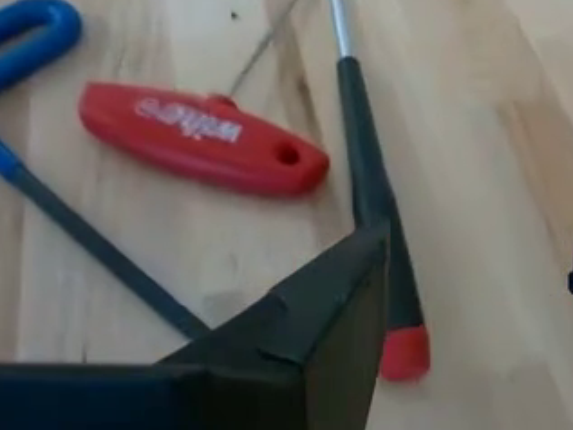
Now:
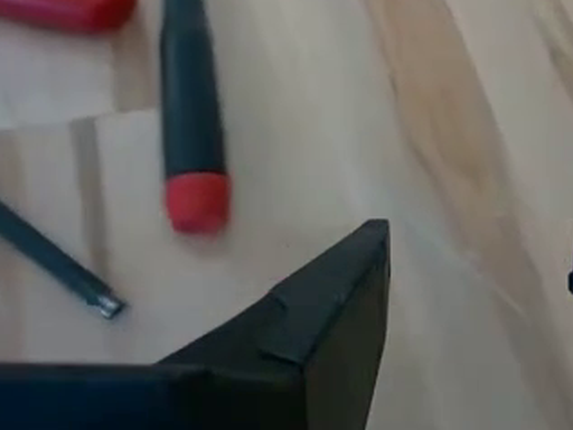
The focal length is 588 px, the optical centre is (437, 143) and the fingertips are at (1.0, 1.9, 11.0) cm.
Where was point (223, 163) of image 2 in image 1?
[421, 318]
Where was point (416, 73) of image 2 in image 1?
[566, 213]
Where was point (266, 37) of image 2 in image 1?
[435, 191]
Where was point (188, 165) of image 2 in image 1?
[395, 322]
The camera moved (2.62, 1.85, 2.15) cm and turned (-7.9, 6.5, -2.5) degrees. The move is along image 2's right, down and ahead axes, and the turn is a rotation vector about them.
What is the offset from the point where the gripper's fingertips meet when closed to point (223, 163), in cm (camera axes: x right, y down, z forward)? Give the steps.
In image 1: (421, 318)
Lens distortion: small
Without the rotation = (421, 318) rotated by (7.9, -6.5, 2.5) degrees = (349, 232)
Parallax in x = 349 - 223 = 126 px
Pixels from centre = 349 - 437 = -88 px
Depth = (focal length * move right - pixels from centre * move ahead) / parallax = (588 * 2.62 - (-88) * 2.15) / 126 = (1540.56 - (-189.2)) / 126 = 1729.76 / 126 = 13.7 cm
Right of the camera = (x - centre x) * depth / focal length = (223 - 437) * 13.7 / 588 = -5.0 cm
Down from the camera = (y - centre y) * depth / focal length = (163 - 143) * 13.7 / 588 = 0.5 cm
From the fingertips = (right, down, depth) - fingertips = (-5.0, 0.5, 13.7) - (1.0, 1.9, 11.0) = (-6.0, -1.4, 2.7) cm
If I closed now, would that point be between the fingertips? no
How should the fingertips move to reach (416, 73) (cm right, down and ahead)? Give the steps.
In image 1: (566, 213)
Lens distortion: small
Without the rotation = (566, 213) rotated by (7.9, -6.5, 2.5) degrees = (495, 135)
Parallax in x = 495 - 416 = 79 px
Pixels from centre = 495 - 437 = 58 px
Depth = (focal length * move right - pixels from centre * move ahead) / parallax = (588 * 2.62 - 58 * 2.15) / 79 = (1540.56 - 124.7) / 79 = 1415.86 / 79 = 17.9 cm
Right of the camera = (x - centre x) * depth / focal length = (416 - 437) * 17.9 / 588 = -0.6 cm
Down from the camera = (y - centre y) * depth / focal length = (73 - 143) * 17.9 / 588 = -2.1 cm
From the fingertips = (right, down, depth) - fingertips = (-0.6, -2.1, 17.9) - (1.0, 1.9, 11.0) = (-1.6, -4.0, 6.9) cm
If I closed now, would that point be between the fingertips? no
